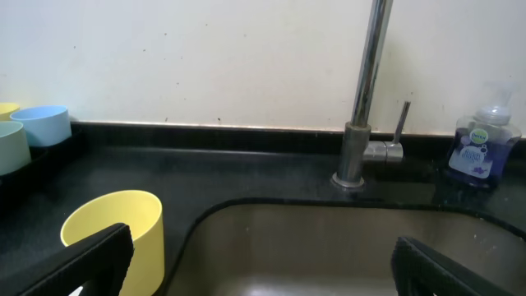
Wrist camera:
To touch the faucet, would the camera have to travel farther than the yellow cup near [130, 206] is from it?
yes
Is `depth(the yellow cup) - depth(the faucet)` positive or negative?
negative
Looking from the bottom of the picture upward, is the yellow cup seen earlier than the faucet?
yes
Is the faucet more or less of a hazard to an arm working on the right side of the view than to one on the left?
more
Using clock directions with 12 straight ahead, is the faucet nearer 3 o'clock or 9 o'clock for someone in front of the camera facing it?
9 o'clock
If you push the yellow cup sideways from its right side, as seen from the camera, does it move away from the gripper or toward the gripper?
away from the gripper
